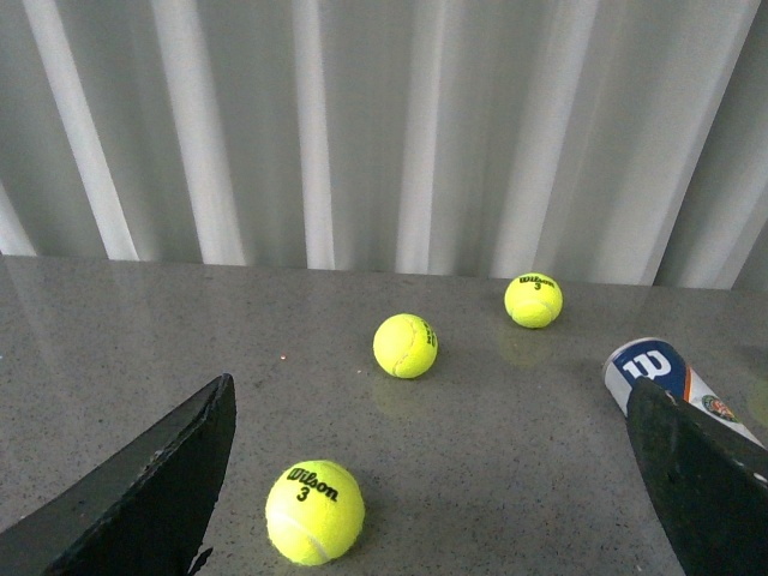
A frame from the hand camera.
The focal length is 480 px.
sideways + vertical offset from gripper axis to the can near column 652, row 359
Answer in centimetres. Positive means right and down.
23.1, 19.3
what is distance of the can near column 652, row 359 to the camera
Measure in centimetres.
42.4
